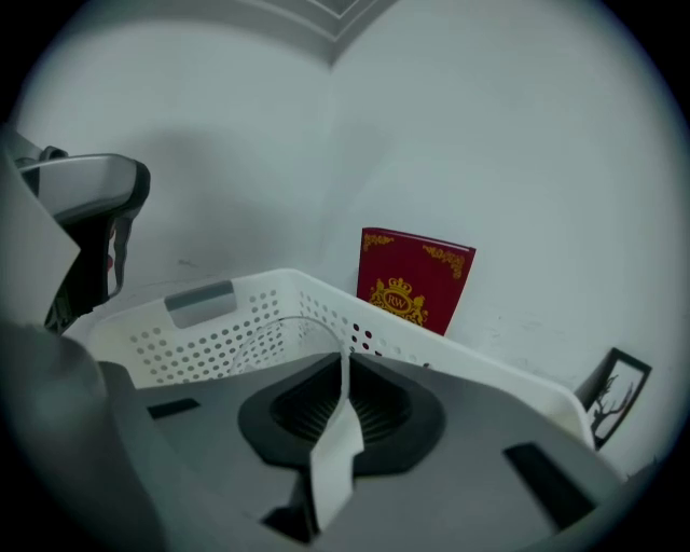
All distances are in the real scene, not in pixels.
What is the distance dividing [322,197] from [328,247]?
14.9 cm

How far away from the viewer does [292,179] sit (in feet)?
1.276

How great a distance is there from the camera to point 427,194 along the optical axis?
0.262 meters

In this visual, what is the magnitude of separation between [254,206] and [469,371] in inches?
18.45

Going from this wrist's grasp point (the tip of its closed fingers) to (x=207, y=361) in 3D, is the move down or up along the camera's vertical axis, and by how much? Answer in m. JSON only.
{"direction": "down", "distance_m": 0.061}

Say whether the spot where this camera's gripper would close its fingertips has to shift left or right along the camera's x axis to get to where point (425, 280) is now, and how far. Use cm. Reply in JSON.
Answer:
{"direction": "right", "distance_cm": 11.3}

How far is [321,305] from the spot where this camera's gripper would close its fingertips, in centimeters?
9.8

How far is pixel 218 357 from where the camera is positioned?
6.59 inches

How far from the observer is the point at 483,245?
0.712 feet

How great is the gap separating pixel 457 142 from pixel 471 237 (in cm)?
16.6

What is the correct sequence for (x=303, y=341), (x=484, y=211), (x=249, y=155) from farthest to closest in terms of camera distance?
(x=249, y=155)
(x=484, y=211)
(x=303, y=341)

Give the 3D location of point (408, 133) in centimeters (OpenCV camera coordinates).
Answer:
(12.2, -27.5, 25.0)

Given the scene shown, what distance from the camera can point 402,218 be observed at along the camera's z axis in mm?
305

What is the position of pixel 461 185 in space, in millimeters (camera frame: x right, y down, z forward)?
(193, -145, 218)

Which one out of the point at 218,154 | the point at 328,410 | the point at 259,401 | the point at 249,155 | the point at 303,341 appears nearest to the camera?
the point at 259,401

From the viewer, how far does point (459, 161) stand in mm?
207

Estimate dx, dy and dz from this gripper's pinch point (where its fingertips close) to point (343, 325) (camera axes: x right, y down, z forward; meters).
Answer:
(0.004, 0.007, 0.075)

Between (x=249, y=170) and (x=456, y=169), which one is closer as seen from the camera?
(x=456, y=169)

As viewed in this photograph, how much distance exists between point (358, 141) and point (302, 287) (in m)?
0.363

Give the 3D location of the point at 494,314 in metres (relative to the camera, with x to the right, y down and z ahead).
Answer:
(0.256, 0.071, 0.219)

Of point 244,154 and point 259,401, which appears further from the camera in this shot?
point 244,154

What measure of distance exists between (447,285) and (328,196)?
0.384 meters

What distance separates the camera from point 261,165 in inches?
12.64

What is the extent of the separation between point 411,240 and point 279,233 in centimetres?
34.6

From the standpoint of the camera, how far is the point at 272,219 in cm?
39.1

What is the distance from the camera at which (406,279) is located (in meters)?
0.224

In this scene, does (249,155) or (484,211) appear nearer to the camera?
(484,211)
